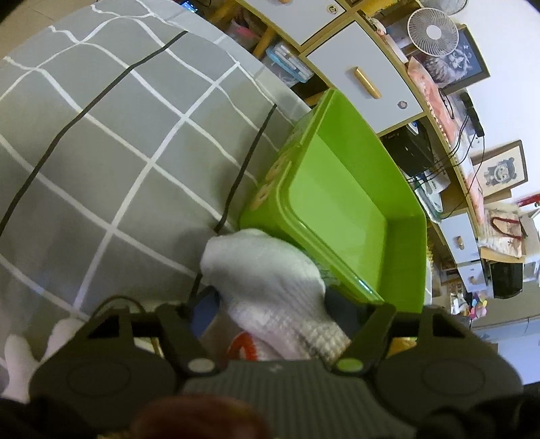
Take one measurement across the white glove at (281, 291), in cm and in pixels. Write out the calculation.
True size ≈ 6.0 cm
Opposite edges: (236, 325), (316, 267)
Apparent size = √((316 - 236)² + (325 - 267)²) = 99 px
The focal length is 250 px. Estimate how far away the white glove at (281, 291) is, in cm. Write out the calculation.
Depth = focal length · true size / apparent size = 250 · 6.0 / 99 = 15.2 cm
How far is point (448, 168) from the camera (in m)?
0.82
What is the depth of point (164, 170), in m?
0.17
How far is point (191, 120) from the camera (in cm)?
19.1
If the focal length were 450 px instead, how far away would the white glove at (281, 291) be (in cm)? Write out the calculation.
Depth = focal length · true size / apparent size = 450 · 6.0 / 99 = 27.3 cm
